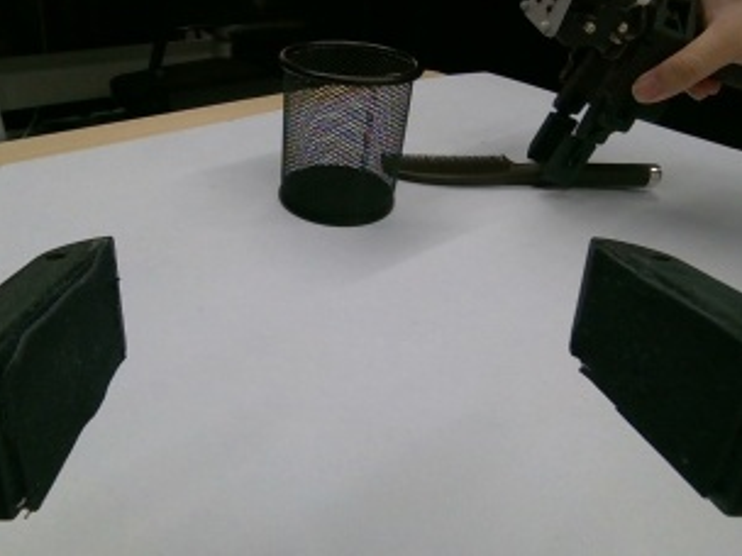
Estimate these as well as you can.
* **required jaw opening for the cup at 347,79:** 8 centimetres
